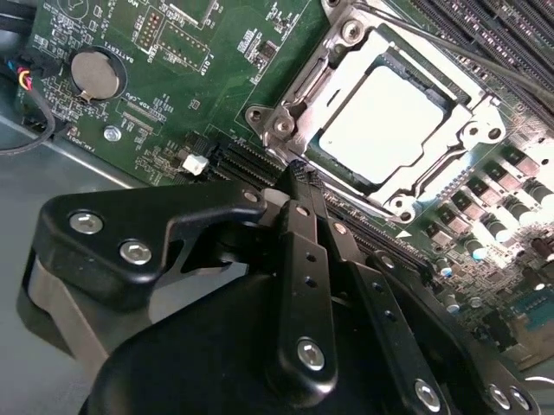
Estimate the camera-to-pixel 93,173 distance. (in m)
0.165
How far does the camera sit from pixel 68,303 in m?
0.066
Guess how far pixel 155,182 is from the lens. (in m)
0.178
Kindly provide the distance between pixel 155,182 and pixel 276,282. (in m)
0.117
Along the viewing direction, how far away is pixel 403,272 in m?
0.115
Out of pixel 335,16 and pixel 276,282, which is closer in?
pixel 276,282
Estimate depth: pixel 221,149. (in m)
0.152
